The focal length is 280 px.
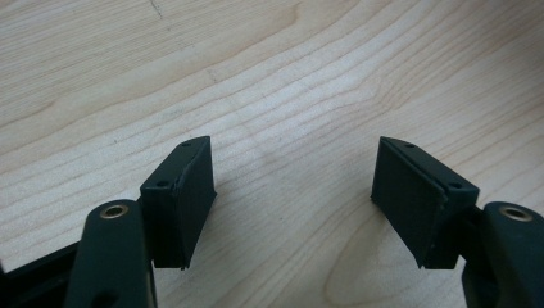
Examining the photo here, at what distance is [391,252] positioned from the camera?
0.097 meters

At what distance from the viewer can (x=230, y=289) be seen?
0.301ft

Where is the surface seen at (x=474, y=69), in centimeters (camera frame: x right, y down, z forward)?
(10.0, -4.2, 13.7)

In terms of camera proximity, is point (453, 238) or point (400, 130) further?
point (400, 130)

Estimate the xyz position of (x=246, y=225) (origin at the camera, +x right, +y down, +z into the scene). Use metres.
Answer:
(-0.009, 0.026, 0.102)

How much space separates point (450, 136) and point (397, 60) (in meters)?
0.047

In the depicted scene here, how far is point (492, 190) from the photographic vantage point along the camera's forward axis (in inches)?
4.24

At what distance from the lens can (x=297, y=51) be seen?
143mm

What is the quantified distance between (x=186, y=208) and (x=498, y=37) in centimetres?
17.9

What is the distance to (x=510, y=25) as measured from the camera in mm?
153

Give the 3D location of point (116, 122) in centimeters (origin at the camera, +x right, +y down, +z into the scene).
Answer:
(-6.9, -1.4, 12.2)

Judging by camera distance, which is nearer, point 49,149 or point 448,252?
point 448,252

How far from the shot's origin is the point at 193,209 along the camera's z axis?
0.076 meters

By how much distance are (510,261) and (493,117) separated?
10.0cm

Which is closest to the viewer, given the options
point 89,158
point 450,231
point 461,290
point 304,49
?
point 450,231

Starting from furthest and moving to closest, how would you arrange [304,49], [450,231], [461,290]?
1. [304,49]
2. [461,290]
3. [450,231]

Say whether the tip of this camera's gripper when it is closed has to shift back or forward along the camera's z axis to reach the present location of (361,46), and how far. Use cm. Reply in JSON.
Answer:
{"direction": "forward", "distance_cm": 3.3}

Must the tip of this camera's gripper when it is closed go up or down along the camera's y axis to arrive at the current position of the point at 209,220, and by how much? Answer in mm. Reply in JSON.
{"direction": "down", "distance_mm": 22}

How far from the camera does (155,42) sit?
0.146m

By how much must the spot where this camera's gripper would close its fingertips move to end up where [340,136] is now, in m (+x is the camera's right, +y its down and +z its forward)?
(0.019, -0.009, 0.008)

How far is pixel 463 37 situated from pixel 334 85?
0.081 meters

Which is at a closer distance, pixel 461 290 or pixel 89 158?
pixel 461 290

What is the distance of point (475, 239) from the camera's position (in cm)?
6.2

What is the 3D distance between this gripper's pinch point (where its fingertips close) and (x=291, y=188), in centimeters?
1.2

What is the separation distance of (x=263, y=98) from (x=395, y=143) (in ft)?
0.212

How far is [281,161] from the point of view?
0.373 ft

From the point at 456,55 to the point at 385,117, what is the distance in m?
0.058
